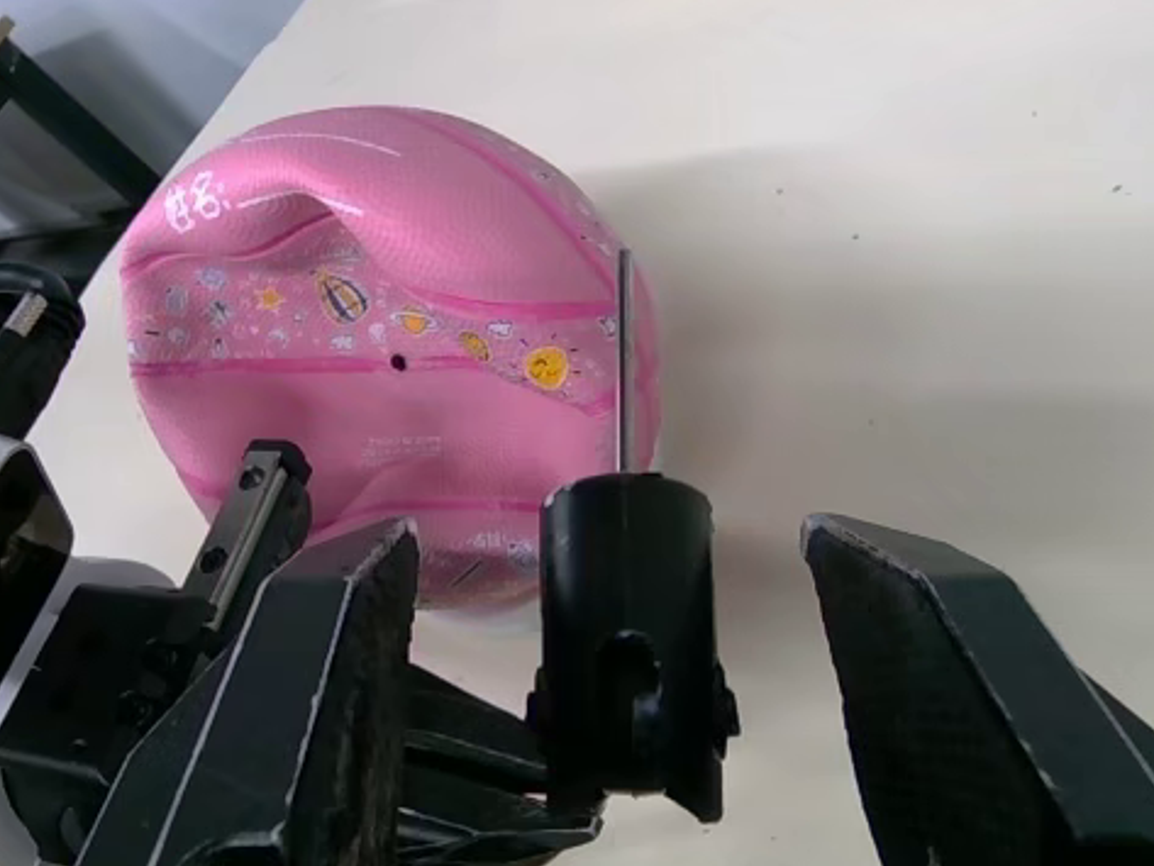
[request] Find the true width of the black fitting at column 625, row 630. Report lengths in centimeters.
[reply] About 1.9 cm
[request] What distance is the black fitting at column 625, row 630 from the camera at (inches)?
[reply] About 3.8 in
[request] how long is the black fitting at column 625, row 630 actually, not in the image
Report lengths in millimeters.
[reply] About 33 mm
